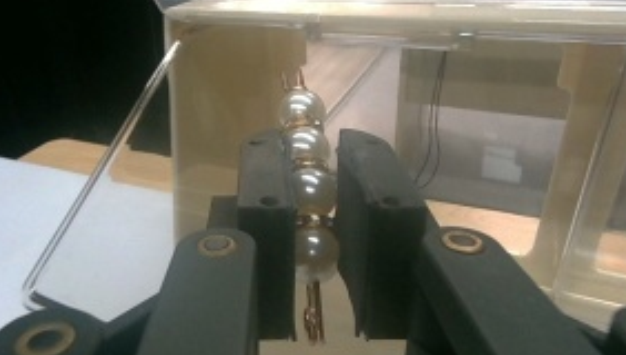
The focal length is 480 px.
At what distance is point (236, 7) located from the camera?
0.141 m

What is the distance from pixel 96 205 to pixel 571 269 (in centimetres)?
45.2

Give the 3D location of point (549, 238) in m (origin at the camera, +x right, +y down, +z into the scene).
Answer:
(0.096, 0.025, 0.205)

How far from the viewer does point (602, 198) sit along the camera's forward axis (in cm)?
18.6

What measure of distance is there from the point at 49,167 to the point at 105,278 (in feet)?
0.916

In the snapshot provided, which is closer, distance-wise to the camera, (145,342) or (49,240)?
(145,342)

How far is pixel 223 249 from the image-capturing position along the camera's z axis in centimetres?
7.3

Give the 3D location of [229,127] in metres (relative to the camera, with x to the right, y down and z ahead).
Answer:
(-0.033, -0.020, 0.187)

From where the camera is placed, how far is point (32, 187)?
54.2 cm

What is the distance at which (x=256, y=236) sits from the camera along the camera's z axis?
0.081 m

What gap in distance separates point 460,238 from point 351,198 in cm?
2.1

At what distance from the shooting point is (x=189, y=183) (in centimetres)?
17.0

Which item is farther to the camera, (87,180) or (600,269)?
(87,180)

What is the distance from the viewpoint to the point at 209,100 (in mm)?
172

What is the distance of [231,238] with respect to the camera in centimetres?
7.6

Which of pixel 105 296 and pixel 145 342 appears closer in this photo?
pixel 145 342

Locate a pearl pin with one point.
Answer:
(305, 203)

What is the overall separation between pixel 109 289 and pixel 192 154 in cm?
27.9
